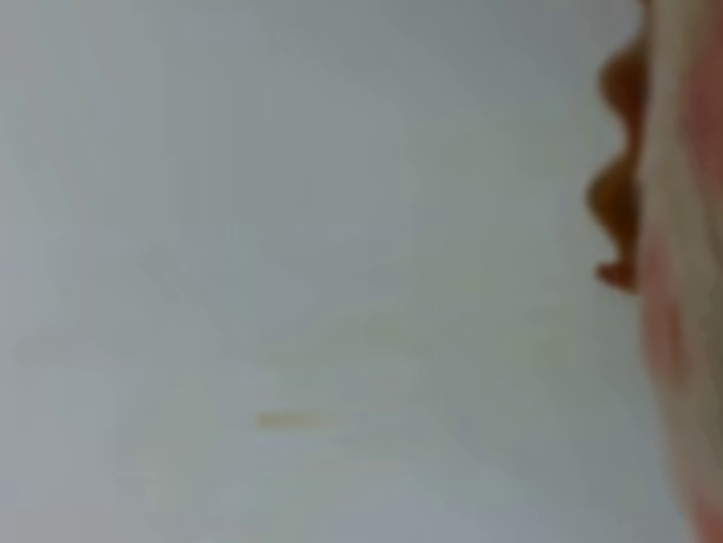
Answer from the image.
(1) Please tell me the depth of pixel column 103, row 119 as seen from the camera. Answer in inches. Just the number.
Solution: 6.0
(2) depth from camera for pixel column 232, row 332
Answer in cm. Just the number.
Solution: 14.9
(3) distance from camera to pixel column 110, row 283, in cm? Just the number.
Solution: 15.3
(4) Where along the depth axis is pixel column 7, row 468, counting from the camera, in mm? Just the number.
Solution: 157
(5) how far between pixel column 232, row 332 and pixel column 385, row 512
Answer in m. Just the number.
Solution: 0.026
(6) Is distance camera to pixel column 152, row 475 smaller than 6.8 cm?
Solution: no
